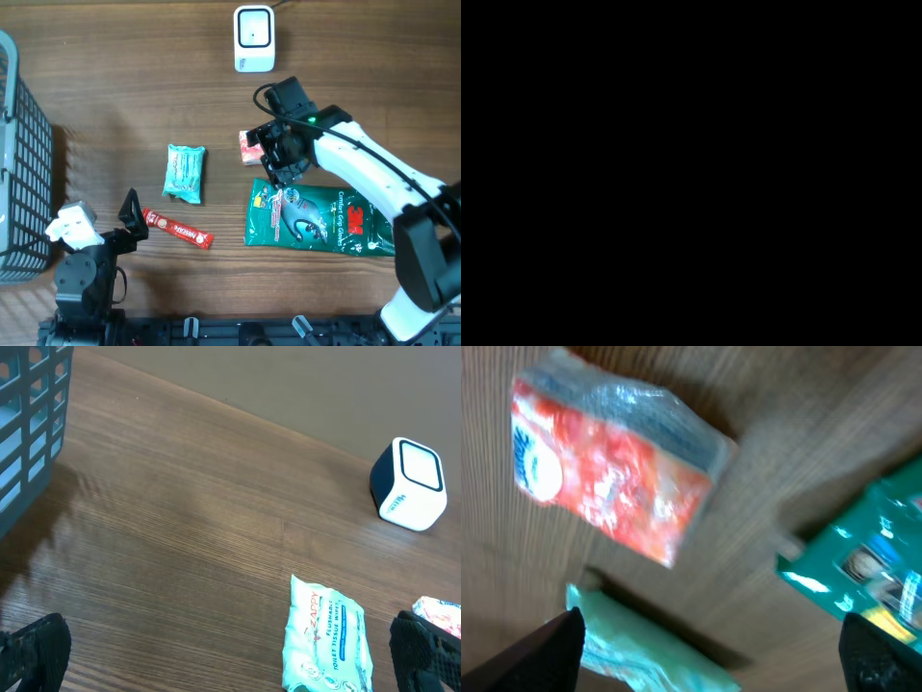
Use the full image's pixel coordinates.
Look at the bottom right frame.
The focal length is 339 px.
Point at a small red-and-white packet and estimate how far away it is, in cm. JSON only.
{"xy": [612, 473], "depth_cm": 11.3}
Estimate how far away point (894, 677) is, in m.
0.07
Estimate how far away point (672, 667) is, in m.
0.21
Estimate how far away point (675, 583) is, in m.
0.19
